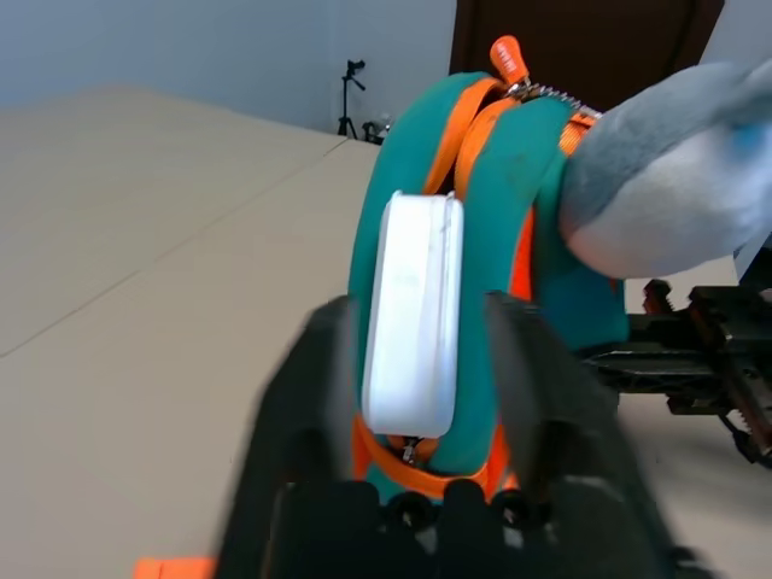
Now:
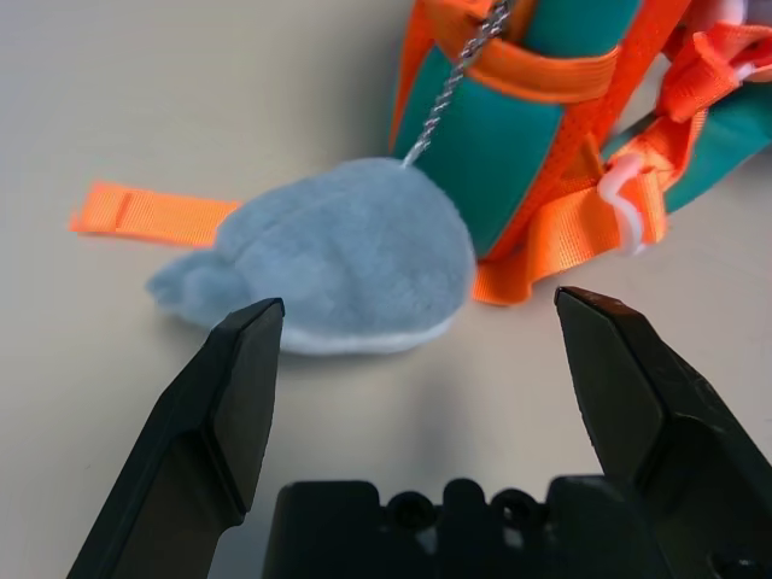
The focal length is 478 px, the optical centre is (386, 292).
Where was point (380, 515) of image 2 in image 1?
on the gripper
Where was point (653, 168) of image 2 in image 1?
hidden
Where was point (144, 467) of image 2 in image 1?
on the gripper
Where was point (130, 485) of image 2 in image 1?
on the gripper
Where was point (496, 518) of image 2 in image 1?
on the gripper
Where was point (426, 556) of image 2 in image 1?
on the gripper
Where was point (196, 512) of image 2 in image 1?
on the gripper
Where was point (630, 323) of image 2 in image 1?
on the gripper
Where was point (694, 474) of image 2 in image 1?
on the gripper
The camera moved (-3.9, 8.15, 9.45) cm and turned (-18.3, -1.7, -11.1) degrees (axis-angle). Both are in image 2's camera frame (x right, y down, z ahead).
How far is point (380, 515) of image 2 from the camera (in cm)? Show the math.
In image 1: it moves with the camera, so can't triangulate
Estimated depth: about 6.3 cm
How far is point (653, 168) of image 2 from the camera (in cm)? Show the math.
In image 1: hidden, so can't triangulate
Estimated depth: about 17.6 cm
